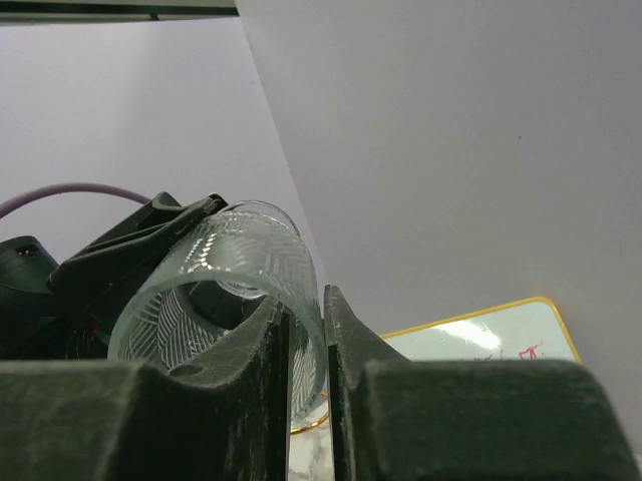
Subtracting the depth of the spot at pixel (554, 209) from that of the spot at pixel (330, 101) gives 248 millimetres.
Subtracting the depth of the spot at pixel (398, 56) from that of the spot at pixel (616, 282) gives -116 millimetres.
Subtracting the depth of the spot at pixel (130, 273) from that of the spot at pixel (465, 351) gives 433 millimetres.
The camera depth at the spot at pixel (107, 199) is 740 millimetres.
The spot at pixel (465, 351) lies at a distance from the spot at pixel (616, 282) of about 222 millimetres.
